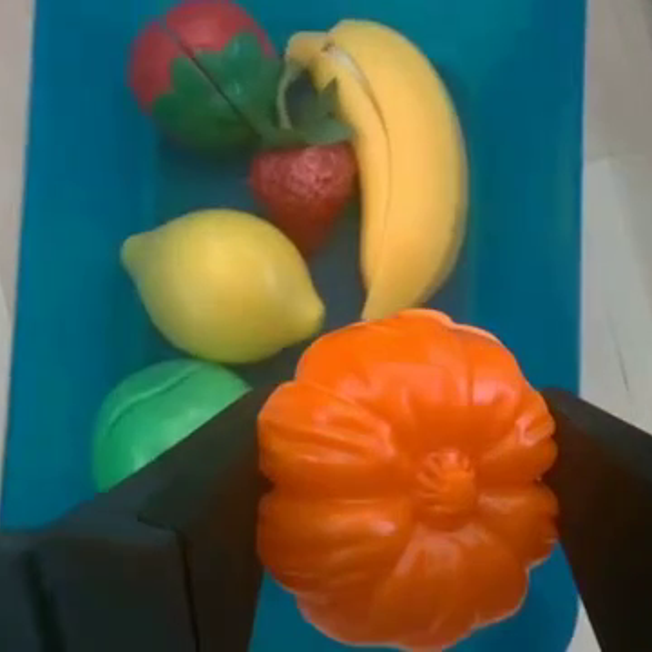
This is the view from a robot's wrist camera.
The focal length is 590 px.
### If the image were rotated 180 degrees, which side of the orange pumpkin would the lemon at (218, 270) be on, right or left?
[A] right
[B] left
A

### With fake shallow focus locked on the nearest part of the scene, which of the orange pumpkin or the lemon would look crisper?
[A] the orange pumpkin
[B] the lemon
A

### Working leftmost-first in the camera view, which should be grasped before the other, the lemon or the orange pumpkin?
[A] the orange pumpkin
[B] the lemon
B

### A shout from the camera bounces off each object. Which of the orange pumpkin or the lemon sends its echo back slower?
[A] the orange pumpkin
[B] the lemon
B

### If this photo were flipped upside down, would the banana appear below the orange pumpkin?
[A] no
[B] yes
B

